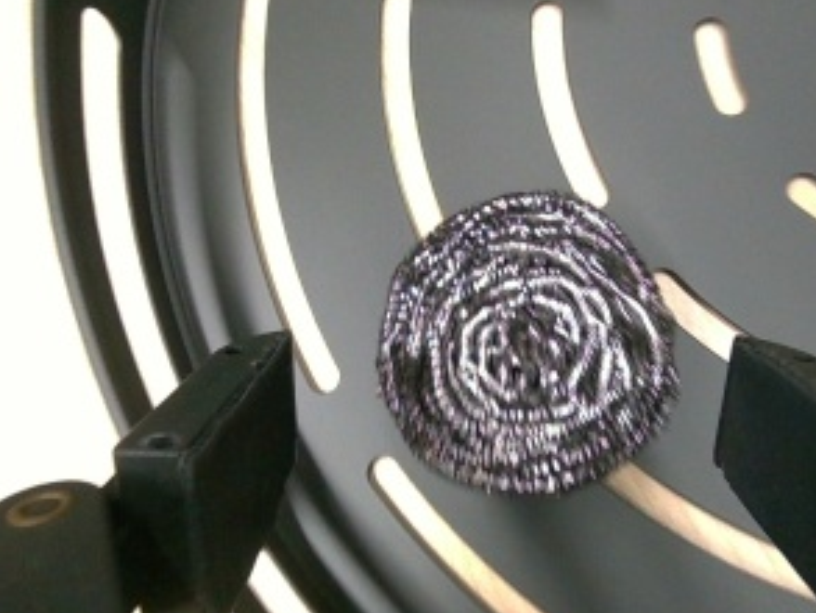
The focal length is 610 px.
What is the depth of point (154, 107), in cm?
16.2
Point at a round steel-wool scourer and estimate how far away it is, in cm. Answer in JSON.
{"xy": [527, 374], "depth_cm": 10.8}
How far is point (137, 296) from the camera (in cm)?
16.2
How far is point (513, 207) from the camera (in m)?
0.11
